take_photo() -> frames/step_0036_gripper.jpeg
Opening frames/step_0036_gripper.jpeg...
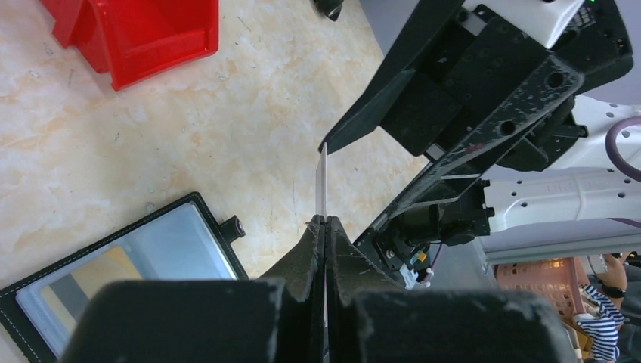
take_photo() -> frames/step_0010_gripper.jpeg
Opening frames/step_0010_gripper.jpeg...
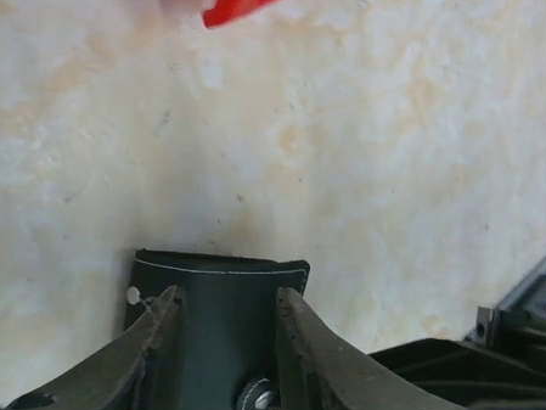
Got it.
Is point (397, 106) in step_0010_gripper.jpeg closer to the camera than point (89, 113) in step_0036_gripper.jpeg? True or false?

False

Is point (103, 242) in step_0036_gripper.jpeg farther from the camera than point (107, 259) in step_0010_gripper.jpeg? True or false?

True

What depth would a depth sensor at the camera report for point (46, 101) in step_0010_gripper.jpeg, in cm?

16.4cm

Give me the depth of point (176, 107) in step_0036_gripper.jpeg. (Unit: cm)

32.4cm

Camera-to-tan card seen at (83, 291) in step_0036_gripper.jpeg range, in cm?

22.4cm

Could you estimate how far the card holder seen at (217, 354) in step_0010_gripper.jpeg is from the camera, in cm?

19.2cm

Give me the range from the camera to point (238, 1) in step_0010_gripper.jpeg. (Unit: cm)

16.9cm

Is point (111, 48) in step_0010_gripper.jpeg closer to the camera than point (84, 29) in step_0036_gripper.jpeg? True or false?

True

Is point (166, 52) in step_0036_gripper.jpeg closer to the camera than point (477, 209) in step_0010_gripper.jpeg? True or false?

True

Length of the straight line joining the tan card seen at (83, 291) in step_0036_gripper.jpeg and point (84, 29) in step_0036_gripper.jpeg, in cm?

19.4cm

